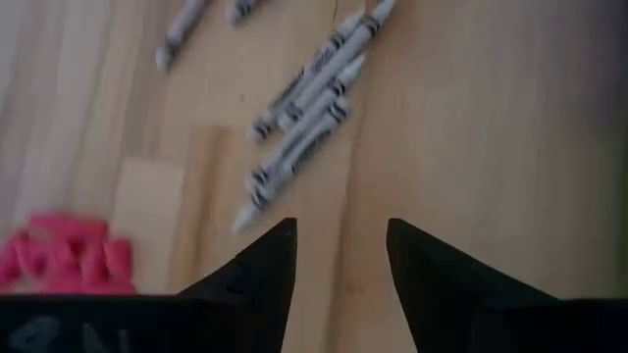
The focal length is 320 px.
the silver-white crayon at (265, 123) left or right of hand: Left.
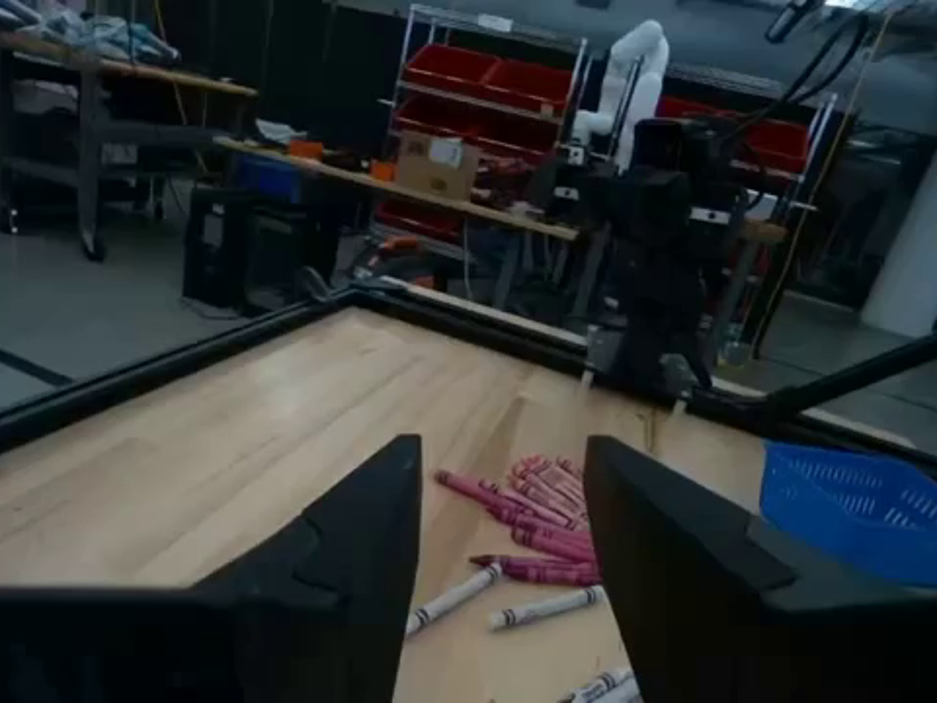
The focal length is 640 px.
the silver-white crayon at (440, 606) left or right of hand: Left.
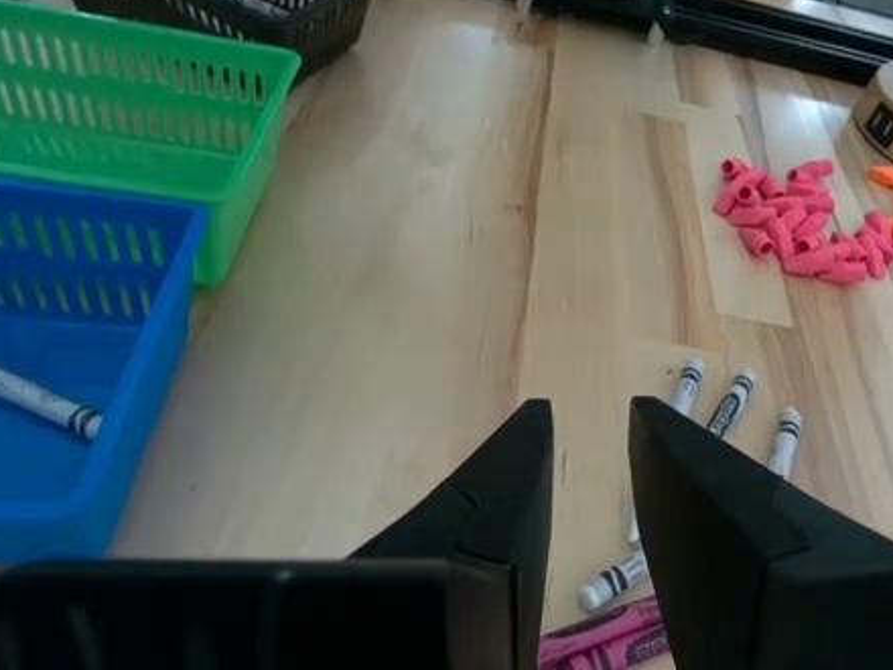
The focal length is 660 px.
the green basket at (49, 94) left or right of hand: Left.
